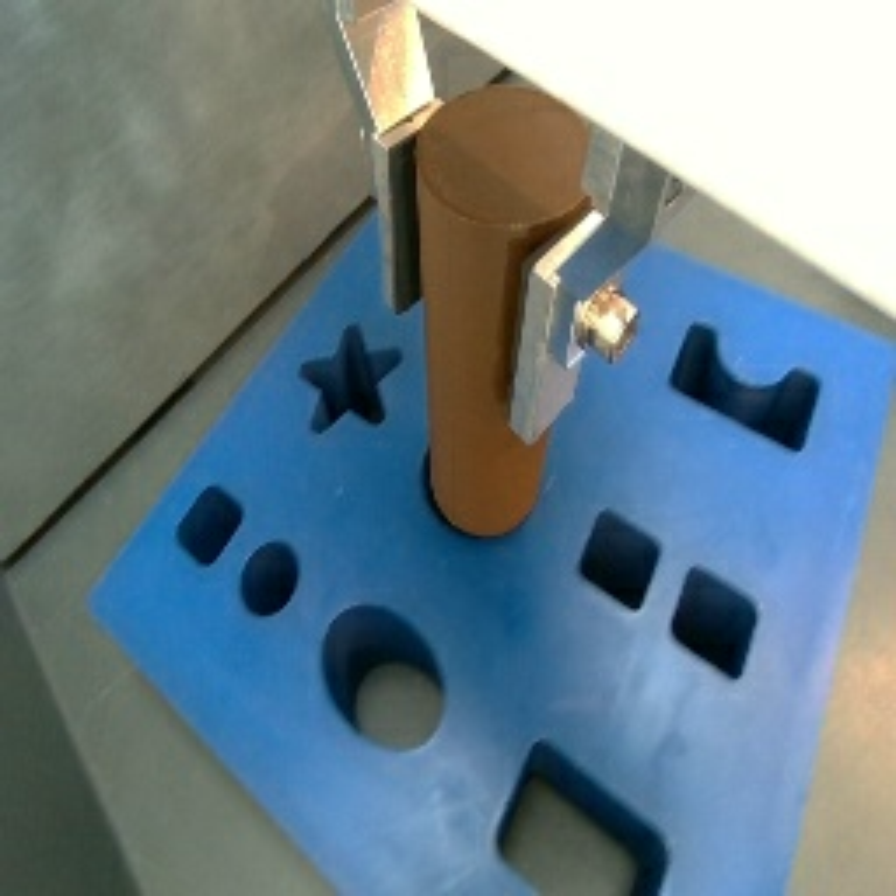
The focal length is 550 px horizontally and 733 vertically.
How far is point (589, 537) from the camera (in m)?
0.196
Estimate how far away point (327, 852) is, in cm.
16.1
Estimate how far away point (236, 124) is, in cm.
31.7
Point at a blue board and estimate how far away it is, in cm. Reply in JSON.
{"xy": [656, 645], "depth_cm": 17.6}
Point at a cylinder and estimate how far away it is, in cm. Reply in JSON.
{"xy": [498, 169], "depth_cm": 13.0}
